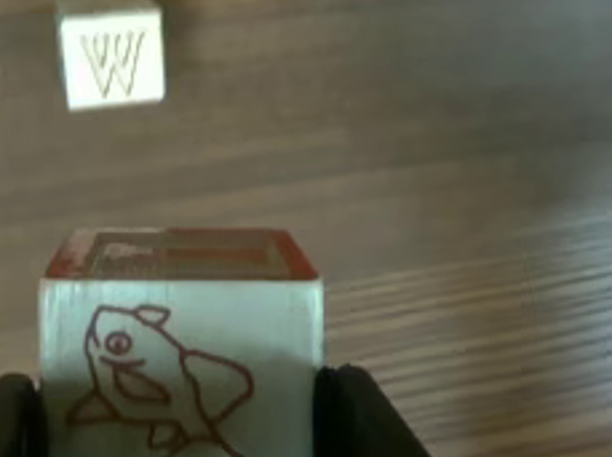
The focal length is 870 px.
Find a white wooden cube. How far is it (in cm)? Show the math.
Position in the image: (110, 25)
Opposite edges: (63, 54), (161, 45)
Size in the image = √((161 - 63)² + (54 - 45)²) = 98 px
True size ≈ 3.0 cm
Depth = focal length × true size / size in the image = 870 × 3.0 / 98 = 26.6 cm
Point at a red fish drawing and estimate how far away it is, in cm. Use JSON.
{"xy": [169, 388], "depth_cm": 9.3}
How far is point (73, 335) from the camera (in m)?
0.092
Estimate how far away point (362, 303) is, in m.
0.352
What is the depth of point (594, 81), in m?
0.336
